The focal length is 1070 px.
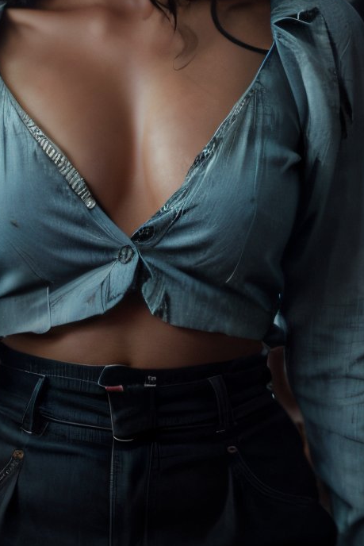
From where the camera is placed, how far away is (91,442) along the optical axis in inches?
44.0

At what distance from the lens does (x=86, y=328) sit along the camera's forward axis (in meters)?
1.16

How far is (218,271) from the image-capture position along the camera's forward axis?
117 cm

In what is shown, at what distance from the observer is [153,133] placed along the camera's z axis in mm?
1233

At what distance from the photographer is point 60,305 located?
3.83 feet

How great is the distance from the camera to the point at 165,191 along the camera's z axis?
1.20 metres

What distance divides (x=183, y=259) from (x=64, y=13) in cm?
40

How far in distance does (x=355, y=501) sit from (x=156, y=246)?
378mm

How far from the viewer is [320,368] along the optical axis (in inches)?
50.2

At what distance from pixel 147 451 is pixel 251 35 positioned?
536mm

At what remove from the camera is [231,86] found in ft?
4.15

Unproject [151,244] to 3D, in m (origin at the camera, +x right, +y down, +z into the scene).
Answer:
(-0.03, -0.03, 1.15)

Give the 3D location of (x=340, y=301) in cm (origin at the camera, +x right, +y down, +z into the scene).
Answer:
(18, 3, 127)

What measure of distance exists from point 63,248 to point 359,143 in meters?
0.38

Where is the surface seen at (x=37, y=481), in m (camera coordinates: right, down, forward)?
(-0.15, 0.22, 1.12)

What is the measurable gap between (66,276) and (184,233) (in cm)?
14

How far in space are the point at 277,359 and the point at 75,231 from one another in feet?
5.60

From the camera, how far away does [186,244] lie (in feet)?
3.79
